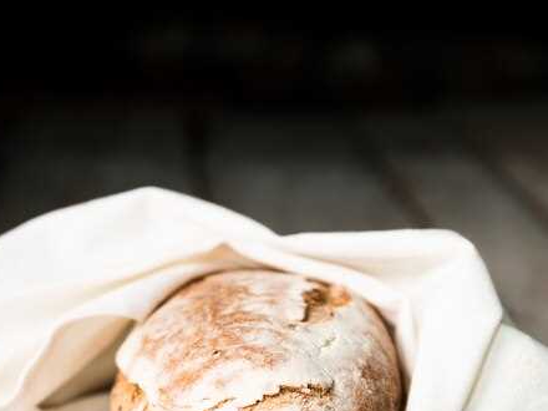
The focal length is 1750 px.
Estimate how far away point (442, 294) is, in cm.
128.0
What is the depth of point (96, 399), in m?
1.42
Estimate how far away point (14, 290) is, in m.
1.37
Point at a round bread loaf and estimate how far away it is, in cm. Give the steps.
Location: (258, 387)
Opposite edges: (111, 397), (397, 377)
Span in the image = √((397 - 111)² + (397 - 377)²) = 287 px
Real span ≈ 19.9 cm
Depth = focal length · real span / span in the image = 1750 · 19.9 / 287 = 121.3 cm
